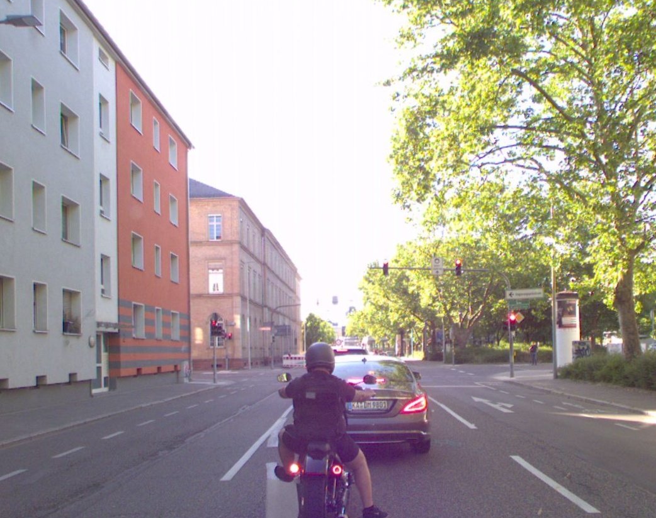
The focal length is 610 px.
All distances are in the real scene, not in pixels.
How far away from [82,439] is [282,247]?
61579 mm

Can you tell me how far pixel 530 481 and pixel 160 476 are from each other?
453 centimetres

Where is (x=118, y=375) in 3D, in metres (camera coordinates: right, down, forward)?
(-7.67, 4.27, 22.18)

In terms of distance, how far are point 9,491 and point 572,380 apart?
71.0 ft

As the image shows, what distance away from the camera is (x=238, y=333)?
159 ft

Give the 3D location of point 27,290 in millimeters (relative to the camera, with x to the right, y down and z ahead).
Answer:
(-7874, 879, 16289)

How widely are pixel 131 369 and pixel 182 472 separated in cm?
1650

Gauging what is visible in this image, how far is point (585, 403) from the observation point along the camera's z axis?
16.2 meters

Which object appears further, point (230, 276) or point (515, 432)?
point (230, 276)

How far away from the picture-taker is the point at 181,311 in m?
30.5

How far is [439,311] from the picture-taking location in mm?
56175

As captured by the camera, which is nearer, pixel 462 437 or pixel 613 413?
pixel 462 437

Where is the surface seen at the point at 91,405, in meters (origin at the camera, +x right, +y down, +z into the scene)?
(-6.92, 4.26, 17.68)

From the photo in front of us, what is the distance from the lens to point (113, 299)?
22141 mm

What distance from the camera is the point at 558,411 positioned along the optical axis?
14.1 m

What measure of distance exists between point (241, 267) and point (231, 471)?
142 feet

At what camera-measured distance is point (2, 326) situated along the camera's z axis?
15519 mm

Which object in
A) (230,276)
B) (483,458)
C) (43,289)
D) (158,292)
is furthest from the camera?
(230,276)

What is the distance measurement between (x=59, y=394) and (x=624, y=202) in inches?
682

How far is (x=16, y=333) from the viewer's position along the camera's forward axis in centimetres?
1561

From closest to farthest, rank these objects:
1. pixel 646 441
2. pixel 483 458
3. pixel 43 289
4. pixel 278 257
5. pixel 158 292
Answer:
pixel 483 458 → pixel 646 441 → pixel 43 289 → pixel 158 292 → pixel 278 257

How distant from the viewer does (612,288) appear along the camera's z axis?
20.8 meters
